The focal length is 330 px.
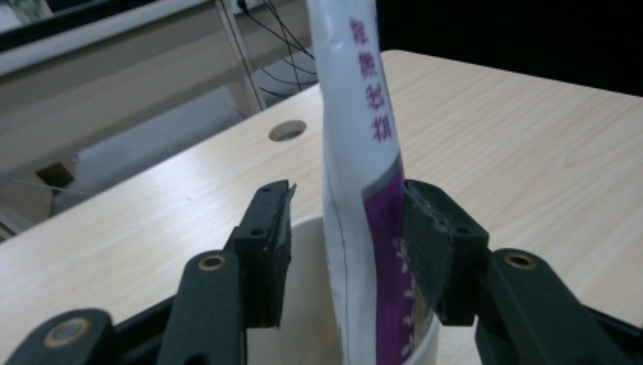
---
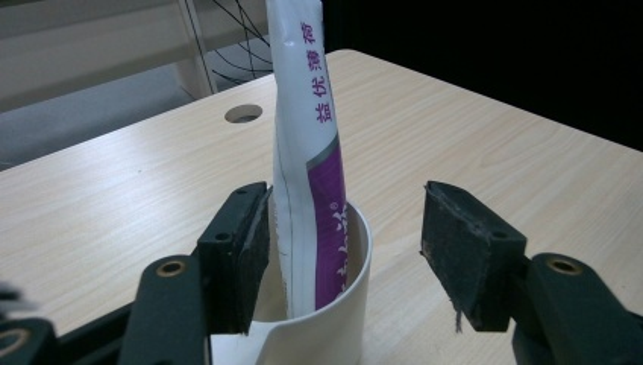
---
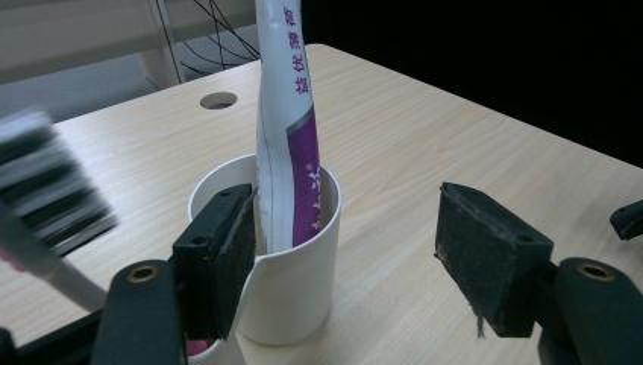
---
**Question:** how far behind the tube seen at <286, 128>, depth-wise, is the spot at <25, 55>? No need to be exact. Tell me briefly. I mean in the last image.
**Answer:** Something like 85 cm.

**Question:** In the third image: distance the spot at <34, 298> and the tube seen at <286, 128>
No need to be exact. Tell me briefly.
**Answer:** 22 cm or so.

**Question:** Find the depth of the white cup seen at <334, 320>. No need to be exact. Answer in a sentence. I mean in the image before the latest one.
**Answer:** I'd say 13 cm.

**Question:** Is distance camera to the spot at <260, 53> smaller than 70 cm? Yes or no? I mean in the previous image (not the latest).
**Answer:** no

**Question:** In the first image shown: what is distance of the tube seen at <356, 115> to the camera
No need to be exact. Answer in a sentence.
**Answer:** It's 11 cm away.

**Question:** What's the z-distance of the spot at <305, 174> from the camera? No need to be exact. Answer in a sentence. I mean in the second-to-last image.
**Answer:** I'd estimate 14 cm.

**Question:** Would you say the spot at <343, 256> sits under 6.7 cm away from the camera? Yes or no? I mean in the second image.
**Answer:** no

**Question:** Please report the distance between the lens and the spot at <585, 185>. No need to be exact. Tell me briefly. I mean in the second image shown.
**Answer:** 30 cm, roughly.

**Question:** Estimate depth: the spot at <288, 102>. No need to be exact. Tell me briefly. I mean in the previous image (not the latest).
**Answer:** Around 13 cm.

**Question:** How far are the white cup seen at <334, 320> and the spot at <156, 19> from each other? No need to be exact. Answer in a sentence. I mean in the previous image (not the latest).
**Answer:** They're about 132 cm apart.

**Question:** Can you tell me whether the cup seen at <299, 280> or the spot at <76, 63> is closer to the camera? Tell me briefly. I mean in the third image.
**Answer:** Closer: the cup seen at <299, 280>

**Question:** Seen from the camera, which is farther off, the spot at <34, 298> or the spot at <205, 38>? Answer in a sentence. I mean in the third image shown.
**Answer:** The spot at <205, 38> is more distant.

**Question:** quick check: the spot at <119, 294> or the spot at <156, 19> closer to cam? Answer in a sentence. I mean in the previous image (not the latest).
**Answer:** The nearer one is the spot at <119, 294>.

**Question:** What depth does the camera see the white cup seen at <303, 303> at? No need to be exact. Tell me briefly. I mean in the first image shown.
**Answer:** Roughly 16 cm.

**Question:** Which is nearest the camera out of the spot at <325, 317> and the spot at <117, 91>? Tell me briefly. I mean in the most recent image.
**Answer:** Looks like the spot at <325, 317>.

